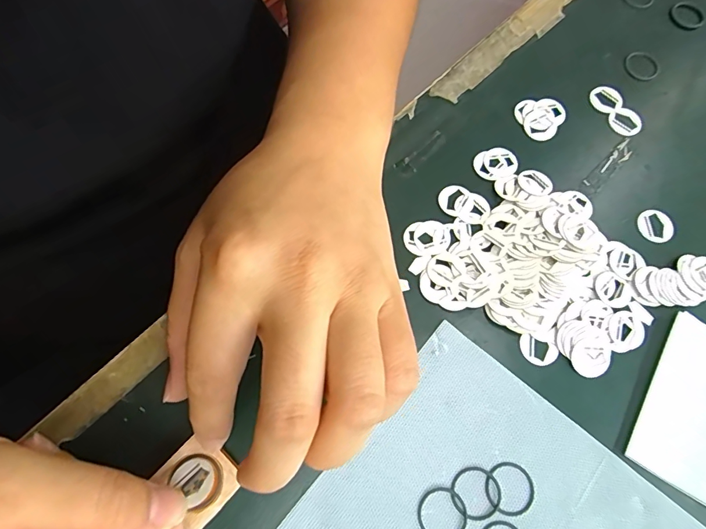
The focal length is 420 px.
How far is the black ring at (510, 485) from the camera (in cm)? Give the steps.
Edges: (509, 461), (509, 516)
Actual span ≈ 2.3 cm
Span in pixels = 516 − 461 = 55 px
Depth = focal length × actual span ÷ span in pixels = 420 × 2.3 ÷ 55 = 17.6 cm
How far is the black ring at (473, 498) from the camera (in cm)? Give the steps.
Edges: (466, 467), (466, 527)
Actual span ≈ 2.6 cm
Span in pixels = 527 − 467 = 60 px
Depth = focal length × actual span ÷ span in pixels = 420 × 2.6 ÷ 60 = 18.2 cm
